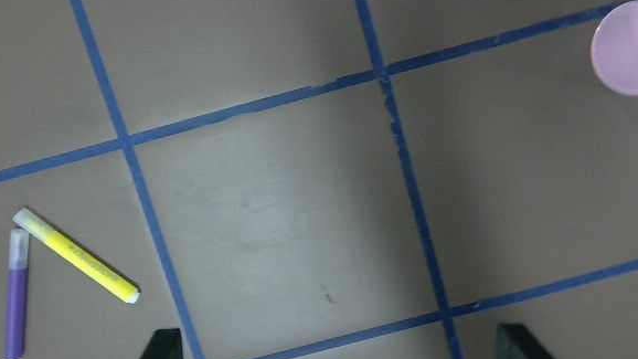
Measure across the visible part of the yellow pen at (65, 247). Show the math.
Physical size ≈ 13.4 cm
Edges: (17, 213), (137, 299)
Apparent size = √((137 - 17)² + (299 - 213)²) = 148 px
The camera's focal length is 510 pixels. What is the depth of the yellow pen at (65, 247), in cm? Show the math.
Distance from the camera = focal length · physical size / apparent size = 510 · 13.4 / 148 = 46.2 cm
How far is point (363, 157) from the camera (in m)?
0.47
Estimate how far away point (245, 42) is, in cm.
45.2
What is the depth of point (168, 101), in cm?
46.0
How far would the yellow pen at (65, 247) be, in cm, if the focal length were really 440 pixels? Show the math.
Distance from the camera = focal length · physical size / apparent size = 440 · 13.4 / 148 = 39.8 cm
